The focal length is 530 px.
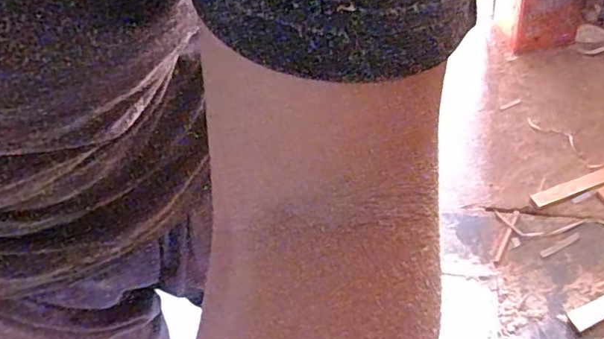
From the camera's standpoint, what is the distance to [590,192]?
4.090ft

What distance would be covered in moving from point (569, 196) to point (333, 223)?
131.4 centimetres

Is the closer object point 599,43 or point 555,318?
point 555,318

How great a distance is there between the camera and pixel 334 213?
0.554 feet

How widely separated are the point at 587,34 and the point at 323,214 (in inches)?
70.51

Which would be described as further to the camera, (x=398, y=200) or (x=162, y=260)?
(x=162, y=260)

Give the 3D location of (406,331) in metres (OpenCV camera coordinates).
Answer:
(0.033, 0.051, 0.162)

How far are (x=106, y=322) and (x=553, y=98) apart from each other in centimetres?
138.4

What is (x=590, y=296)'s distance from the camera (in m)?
1.09

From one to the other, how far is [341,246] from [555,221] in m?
1.26

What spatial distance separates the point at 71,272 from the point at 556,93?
1451 mm

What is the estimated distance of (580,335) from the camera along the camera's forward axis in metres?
1.04

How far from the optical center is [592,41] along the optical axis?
5.290 ft

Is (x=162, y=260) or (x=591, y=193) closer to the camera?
(x=162, y=260)

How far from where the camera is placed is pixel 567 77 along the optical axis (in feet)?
5.00

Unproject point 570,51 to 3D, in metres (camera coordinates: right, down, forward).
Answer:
(0.894, -0.392, 1.649)

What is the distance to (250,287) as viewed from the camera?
0.18 metres

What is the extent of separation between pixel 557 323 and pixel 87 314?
0.94 meters

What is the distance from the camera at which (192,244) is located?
1.706ft

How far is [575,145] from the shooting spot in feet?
4.45

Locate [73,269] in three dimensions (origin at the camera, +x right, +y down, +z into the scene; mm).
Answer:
(-180, 79, 448)

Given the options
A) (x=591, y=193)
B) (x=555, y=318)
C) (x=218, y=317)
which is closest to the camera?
(x=218, y=317)

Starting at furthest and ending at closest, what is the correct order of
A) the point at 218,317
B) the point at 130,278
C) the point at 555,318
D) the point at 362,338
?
the point at 555,318
the point at 130,278
the point at 218,317
the point at 362,338
